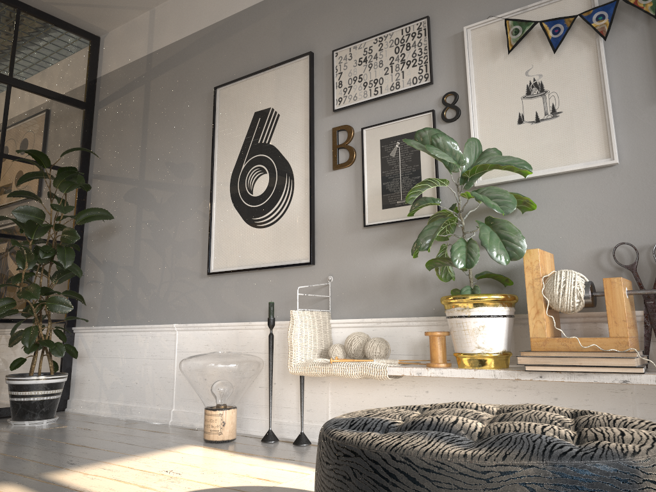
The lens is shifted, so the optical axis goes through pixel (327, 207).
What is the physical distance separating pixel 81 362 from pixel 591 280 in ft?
11.6

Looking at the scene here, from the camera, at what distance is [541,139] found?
240cm

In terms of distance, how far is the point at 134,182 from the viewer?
414 centimetres

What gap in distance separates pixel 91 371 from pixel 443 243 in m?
2.84

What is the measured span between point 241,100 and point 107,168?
1467 mm

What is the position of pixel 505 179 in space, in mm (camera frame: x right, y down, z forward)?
(770, -122, 2455)

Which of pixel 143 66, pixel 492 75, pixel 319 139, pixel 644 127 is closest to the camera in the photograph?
pixel 644 127

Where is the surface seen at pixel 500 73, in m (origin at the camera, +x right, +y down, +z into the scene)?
(0.78, -0.61, 2.57)

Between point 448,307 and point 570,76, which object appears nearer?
point 448,307

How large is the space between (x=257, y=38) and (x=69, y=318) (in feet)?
7.42

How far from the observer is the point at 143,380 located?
3.70m

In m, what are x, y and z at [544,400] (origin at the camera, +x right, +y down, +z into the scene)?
(0.86, 0.76, 2.24)

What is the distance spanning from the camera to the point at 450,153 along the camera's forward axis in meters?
2.15

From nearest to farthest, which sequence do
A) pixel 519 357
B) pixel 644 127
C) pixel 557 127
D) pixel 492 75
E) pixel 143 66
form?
pixel 519 357 < pixel 644 127 < pixel 557 127 < pixel 492 75 < pixel 143 66

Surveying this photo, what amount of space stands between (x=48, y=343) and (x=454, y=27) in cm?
305

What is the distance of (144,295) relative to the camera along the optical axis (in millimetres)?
3845

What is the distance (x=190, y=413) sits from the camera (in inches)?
133

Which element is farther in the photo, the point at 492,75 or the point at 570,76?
the point at 492,75

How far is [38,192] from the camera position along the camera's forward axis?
165 inches

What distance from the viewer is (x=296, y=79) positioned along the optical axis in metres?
3.31

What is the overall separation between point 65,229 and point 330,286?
1.80m

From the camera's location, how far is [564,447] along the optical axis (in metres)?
0.90

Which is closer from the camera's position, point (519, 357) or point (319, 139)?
point (519, 357)
